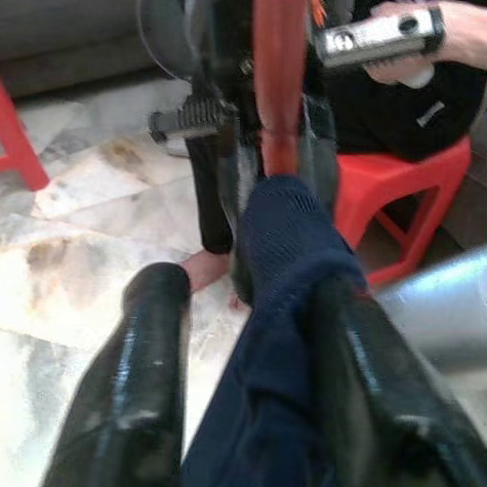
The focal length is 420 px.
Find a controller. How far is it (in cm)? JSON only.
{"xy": [390, 34], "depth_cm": 13.7}
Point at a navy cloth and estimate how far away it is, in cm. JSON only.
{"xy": [287, 266], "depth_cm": 8.6}
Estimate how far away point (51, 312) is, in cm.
89.8
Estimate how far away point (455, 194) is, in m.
0.75
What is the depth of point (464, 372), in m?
0.27
